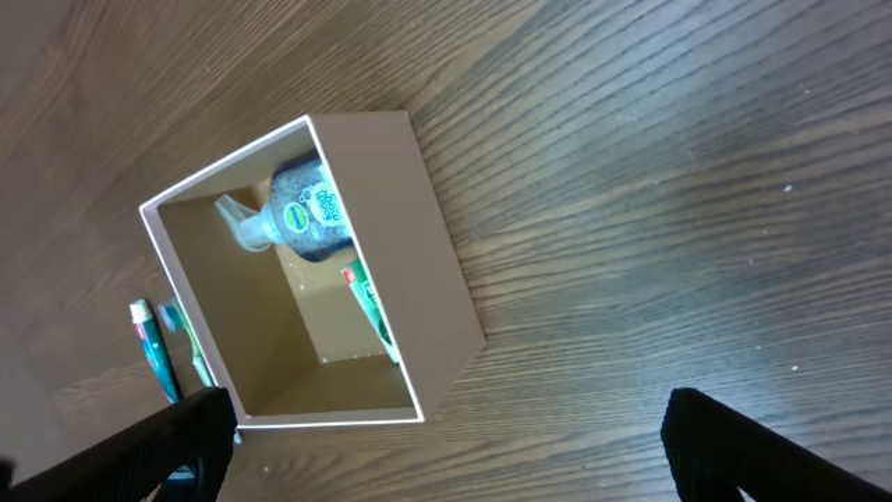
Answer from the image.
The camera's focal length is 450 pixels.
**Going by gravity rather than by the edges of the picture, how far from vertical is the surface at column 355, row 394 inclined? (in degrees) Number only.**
2

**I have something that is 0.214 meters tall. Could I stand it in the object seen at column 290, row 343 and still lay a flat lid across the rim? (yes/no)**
No.

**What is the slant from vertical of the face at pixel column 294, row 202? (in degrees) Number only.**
85

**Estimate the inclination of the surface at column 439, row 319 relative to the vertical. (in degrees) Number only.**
1

